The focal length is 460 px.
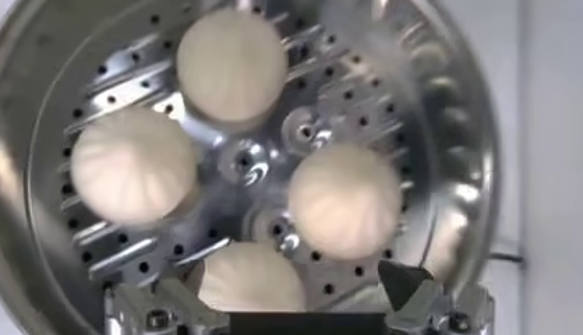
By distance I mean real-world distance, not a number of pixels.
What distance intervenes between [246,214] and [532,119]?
0.393m

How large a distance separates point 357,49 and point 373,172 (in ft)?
0.375

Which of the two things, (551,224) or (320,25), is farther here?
(551,224)

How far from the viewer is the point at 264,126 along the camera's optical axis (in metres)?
0.330

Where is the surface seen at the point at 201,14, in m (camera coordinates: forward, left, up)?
(0.342, 0.069, 0.116)

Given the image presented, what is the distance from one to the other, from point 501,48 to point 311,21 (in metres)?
0.328

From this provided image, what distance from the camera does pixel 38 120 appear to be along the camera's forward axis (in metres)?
0.291

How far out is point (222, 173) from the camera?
0.318m

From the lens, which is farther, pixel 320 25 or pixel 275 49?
pixel 320 25

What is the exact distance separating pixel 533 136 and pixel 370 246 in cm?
34.1

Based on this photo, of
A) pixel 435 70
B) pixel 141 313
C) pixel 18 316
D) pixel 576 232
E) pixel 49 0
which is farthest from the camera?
pixel 576 232

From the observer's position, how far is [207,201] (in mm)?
312

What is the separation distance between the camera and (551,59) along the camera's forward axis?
52.4cm

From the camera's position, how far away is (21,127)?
0.272m

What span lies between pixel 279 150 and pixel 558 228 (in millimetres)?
322

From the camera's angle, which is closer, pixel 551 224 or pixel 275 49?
pixel 275 49

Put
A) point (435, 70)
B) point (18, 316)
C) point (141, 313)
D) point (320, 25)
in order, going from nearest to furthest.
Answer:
1. point (141, 313)
2. point (18, 316)
3. point (435, 70)
4. point (320, 25)

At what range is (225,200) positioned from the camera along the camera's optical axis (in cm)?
31.4

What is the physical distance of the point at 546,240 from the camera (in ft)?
1.598

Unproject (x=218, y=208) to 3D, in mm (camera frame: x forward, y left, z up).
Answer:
(312, 51, -28)

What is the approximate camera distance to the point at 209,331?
0.142m

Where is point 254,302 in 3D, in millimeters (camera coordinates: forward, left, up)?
(279, 23, -82)

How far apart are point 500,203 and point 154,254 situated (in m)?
0.215
